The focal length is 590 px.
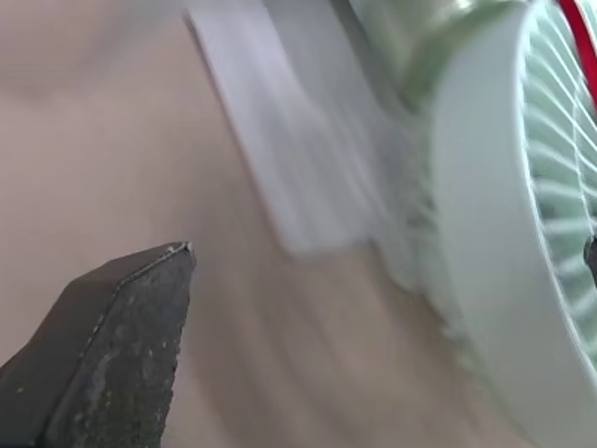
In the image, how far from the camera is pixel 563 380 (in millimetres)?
105

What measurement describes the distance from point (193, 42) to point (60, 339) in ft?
0.441

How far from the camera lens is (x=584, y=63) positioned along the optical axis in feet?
0.455

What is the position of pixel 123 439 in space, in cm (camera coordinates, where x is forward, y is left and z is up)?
(7.2, 2.1, -2.6)

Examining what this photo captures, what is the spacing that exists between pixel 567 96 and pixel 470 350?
0.064 meters

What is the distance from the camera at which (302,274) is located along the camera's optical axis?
0.174 m

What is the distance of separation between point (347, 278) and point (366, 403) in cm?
3.8

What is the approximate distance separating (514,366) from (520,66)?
0.206ft

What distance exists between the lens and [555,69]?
0.132 meters

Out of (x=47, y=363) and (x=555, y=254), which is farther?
(x=555, y=254)

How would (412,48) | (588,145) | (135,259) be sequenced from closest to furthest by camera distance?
(135,259) < (588,145) < (412,48)

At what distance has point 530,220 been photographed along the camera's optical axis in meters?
0.108

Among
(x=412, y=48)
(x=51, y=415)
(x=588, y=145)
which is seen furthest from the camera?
(x=412, y=48)

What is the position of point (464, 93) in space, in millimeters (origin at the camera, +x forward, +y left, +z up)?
(127, -37, 29)

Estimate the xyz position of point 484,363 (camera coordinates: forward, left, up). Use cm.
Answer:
(11.7, -3.8, -2.9)

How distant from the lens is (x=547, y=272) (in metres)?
0.105

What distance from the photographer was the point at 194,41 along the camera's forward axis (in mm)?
183

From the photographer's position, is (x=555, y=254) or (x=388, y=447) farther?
(x=388, y=447)

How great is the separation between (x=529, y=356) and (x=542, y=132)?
4.9 centimetres

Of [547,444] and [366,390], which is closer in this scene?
[547,444]

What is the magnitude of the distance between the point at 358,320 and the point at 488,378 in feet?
0.210

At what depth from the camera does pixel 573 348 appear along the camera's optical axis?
0.103 meters

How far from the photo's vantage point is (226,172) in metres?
0.172
